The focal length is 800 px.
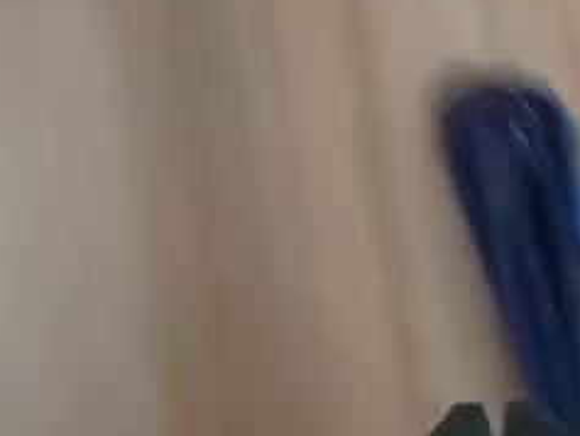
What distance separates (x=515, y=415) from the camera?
0.095 meters

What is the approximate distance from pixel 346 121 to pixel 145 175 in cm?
4.3

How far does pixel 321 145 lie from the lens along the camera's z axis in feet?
0.573

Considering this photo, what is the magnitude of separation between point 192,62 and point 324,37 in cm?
2.9

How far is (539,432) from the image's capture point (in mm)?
88

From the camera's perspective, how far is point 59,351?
0.162 meters

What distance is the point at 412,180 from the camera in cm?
17.5

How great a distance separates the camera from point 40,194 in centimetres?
16.7

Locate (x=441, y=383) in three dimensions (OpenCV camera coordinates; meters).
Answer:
(0.033, 0.036, 0.168)

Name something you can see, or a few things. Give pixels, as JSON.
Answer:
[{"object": "USB cable", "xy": [527, 258]}]

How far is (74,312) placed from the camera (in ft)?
0.536

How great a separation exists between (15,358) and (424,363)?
0.081 m

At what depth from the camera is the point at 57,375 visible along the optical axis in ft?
0.528

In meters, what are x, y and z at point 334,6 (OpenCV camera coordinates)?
(0.011, -0.046, 0.180)

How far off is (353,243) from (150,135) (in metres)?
0.047
